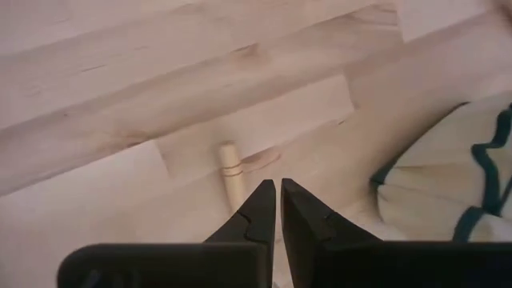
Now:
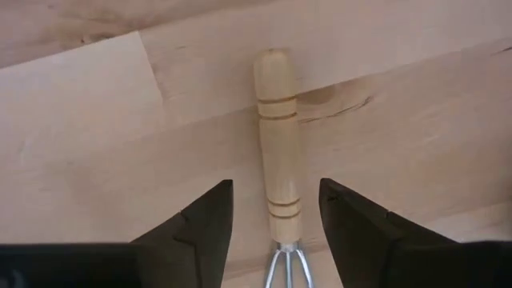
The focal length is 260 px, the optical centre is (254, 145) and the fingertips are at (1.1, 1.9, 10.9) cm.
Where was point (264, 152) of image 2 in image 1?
[228, 193]
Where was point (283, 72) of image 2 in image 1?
[234, 152]
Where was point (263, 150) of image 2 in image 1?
[227, 192]
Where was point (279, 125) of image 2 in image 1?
[235, 178]
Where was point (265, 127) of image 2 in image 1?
[228, 180]
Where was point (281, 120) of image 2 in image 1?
[235, 176]
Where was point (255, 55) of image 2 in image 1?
[218, 144]
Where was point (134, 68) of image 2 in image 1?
[152, 160]
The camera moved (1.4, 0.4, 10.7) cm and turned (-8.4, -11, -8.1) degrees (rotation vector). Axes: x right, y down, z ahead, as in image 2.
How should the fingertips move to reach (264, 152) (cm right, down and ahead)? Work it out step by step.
In image 1: (228, 193)
Lens distortion: small, but there's too little parallax to triangulate reliably
Depth ≈ 12.4 cm
Right of the camera = (x − centre x) × depth / focal length = (264 − 254) × 12.4 / 260 = 0.5 cm
Down from the camera = (y − centre y) × depth / focal length = (152 − 145) × 12.4 / 260 = 0.3 cm
Offset = (right, down, depth) − fingertips = (0.5, 0.3, 12.4) − (1.1, 1.9, 10.9) = (-0.6, -1.6, 1.5) cm
Would closing now pinch that exact spot? no
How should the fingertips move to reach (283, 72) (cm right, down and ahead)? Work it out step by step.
In image 1: (234, 152)
Lens distortion: small
Corrected for the turn = (234, 152) rotated by (8.4, 11, 8.1) degrees = (286, 114)
Disparity in y = 114 − 72 = 42 px
Pixels from centre = 114 − 145 = -31 px
Depth = (focal length × move down − pixels from centre × move ahead) / disparity = (260 × 0.4 − (-31) × 10.7) / 42 = (104 − (-331.7)) / 42 = 435.7 / 42 = 10.4 cm
Right of the camera = (x − centre x) × depth / focal length = (283 − 254) × 10.4 / 260 = 1.2 cm
Down from the camera = (y − centre y) × depth / focal length = (72 − 145) × 10.4 / 260 = -2.9 cm
Offset = (right, down, depth) − fingertips = (1.2, -2.9, 10.4) − (1.1, 1.9, 10.9) = (0.1, -4.8, -0.5) cm
Would closing now pinch that exact spot? no
